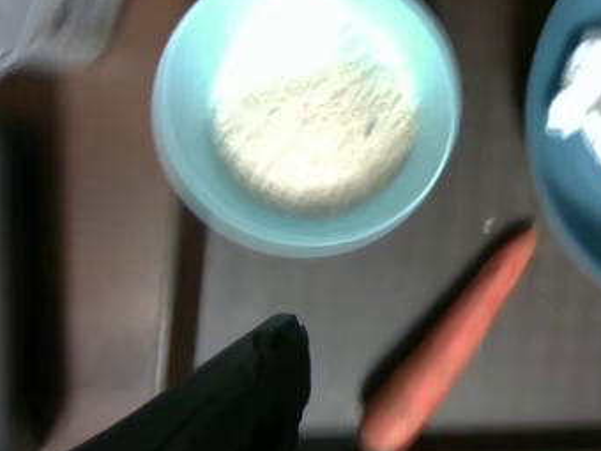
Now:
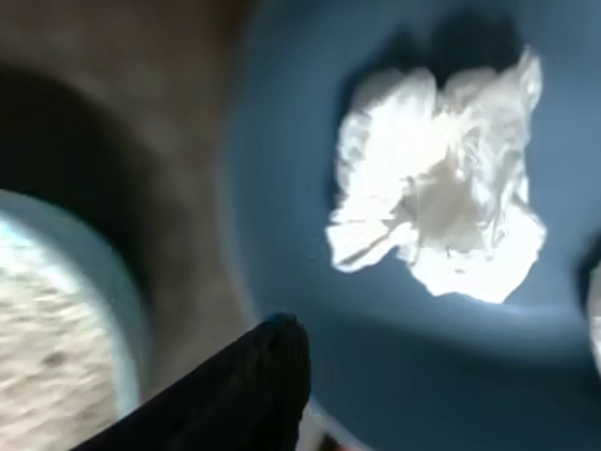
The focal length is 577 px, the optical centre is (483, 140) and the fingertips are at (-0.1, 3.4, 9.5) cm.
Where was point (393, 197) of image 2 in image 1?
[591, 99]
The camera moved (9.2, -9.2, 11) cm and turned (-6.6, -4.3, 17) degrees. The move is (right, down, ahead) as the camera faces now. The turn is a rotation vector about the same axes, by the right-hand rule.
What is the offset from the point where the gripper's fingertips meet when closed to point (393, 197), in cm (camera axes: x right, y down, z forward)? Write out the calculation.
In image 1: (591, 99)
Lens distortion: small
With the camera's turn undone = (591, 99) rotated by (6.6, 4.3, -17) degrees = (611, -7)
Parallax in x = 611 - 393 = 218 px
Pixels from centre = 611 - 483 = 128 px
Depth = (focal length * move right - pixels from centre * move ahead) / parallax = (577 * 9.2 - 128 * 11) / 218 = (5308.4 - 1408) / 218 = 3900.4 / 218 = 17.9 cm
Right of the camera = (x - centre x) * depth / focal length = (393 - 483) * 17.9 / 577 = -2.8 cm
Down from the camera = (y - centre y) * depth / focal length = (197 - 140) * 17.9 / 577 = 1.8 cm
Offset = (right, down, depth) - fingertips = (-2.8, 1.8, 17.9) - (-0.1, 3.4, 9.5) = (-2.7, -1.6, 8.4) cm
Between the fingers? no
